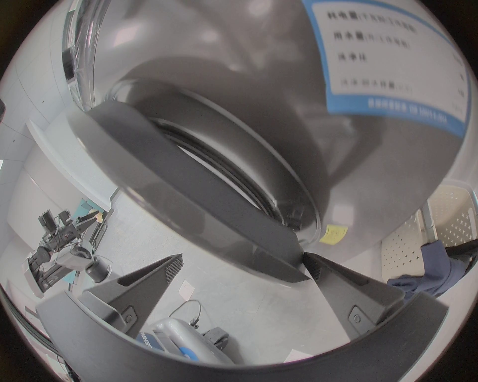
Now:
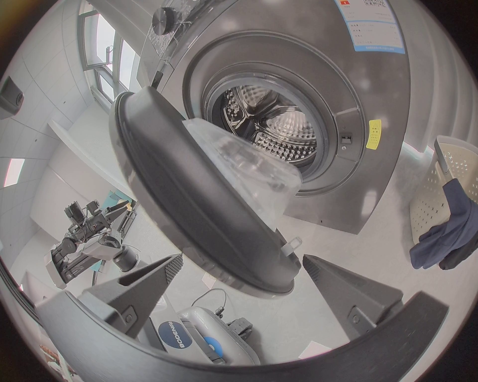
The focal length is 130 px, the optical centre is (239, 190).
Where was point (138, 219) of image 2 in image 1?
[109, 231]
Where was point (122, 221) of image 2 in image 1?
[94, 232]
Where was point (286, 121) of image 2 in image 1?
hidden
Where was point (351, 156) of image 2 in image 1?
[302, 239]
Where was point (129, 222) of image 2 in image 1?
[101, 233]
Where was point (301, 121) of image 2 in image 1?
hidden
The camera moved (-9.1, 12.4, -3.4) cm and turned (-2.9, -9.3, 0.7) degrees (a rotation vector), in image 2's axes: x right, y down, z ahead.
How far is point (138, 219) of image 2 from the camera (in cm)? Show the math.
In image 1: (109, 231)
Lens distortion: too large to triangulate
Depth: about 198.2 cm
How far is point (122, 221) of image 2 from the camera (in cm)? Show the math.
In image 1: (94, 232)
Lens distortion: too large to triangulate
Depth: about 203.9 cm
